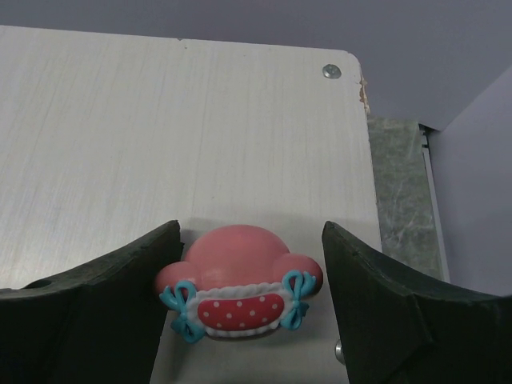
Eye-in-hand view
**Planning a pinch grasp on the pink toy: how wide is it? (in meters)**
Approximately 0.037 m

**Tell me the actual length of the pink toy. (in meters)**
Approximately 0.053 m

